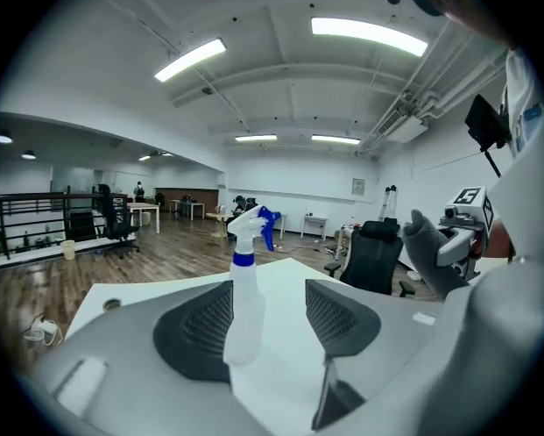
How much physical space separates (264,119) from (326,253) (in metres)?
3.849

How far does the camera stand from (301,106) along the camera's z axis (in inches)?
96.85

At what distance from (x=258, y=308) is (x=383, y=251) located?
1210 mm

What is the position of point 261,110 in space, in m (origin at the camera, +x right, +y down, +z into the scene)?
(-0.258, -2.715, 2.806)

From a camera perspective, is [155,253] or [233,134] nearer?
[155,253]

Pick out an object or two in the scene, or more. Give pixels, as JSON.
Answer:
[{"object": "spray bottle", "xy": [245, 303]}]

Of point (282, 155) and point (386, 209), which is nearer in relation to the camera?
point (386, 209)

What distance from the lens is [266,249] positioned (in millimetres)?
2888

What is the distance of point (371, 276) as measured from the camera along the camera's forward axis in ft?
3.103

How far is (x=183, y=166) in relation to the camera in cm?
523.3

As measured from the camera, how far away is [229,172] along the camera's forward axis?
4864 mm

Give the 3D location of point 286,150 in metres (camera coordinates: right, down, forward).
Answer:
(0.518, -2.334, 4.261)

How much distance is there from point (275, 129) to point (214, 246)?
3.398 metres

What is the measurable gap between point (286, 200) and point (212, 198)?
10.001ft

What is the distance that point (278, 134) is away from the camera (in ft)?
11.768

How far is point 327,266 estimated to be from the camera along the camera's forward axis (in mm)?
924

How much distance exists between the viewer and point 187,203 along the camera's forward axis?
16.094ft
